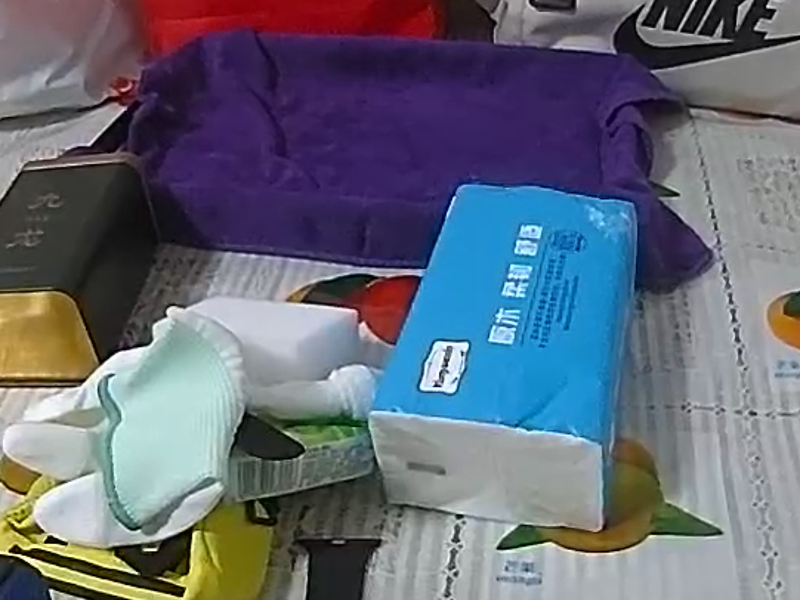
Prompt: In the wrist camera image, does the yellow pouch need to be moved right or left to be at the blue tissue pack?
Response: right

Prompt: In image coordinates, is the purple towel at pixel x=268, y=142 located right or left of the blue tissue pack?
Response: left

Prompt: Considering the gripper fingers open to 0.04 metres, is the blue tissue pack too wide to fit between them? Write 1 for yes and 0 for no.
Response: 1

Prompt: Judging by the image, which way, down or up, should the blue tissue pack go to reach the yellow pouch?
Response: down

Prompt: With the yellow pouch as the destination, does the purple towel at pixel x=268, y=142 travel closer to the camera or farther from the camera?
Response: closer

